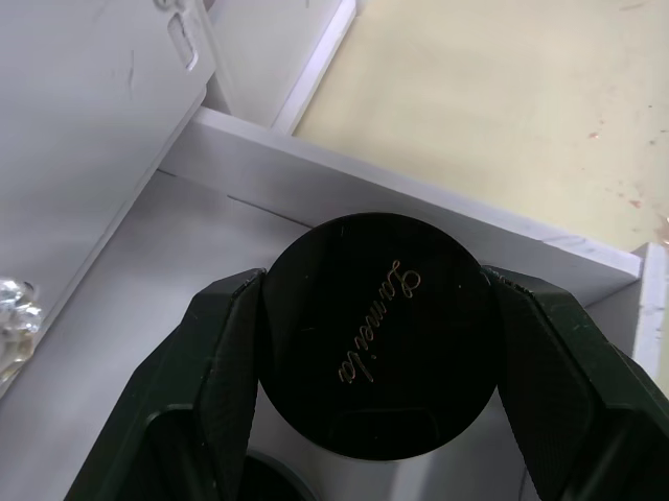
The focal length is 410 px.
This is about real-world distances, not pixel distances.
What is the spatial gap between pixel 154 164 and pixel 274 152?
0.092ft

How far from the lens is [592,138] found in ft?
0.546

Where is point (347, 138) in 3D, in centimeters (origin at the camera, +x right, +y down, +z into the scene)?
(0.6, -4.6, 17.3)

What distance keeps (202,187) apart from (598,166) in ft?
0.490

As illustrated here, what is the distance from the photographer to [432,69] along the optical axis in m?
0.188

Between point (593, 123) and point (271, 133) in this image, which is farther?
point (593, 123)

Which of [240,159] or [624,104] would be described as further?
[624,104]

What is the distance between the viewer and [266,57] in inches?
5.44

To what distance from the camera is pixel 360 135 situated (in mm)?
174

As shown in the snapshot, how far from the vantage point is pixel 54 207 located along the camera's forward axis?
0.072m

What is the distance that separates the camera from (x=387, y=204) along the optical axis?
0.103 meters

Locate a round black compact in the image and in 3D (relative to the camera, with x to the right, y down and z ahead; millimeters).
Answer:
(376, 334), at (9, 17, 81)

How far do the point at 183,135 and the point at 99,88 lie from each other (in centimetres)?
3.9

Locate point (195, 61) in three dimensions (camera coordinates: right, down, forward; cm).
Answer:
(-3.1, -4.2, 9.4)

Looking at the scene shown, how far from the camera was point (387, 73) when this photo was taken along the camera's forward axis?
0.621 ft

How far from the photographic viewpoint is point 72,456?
10.3 centimetres

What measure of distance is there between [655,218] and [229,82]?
0.510ft

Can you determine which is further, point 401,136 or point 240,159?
point 401,136
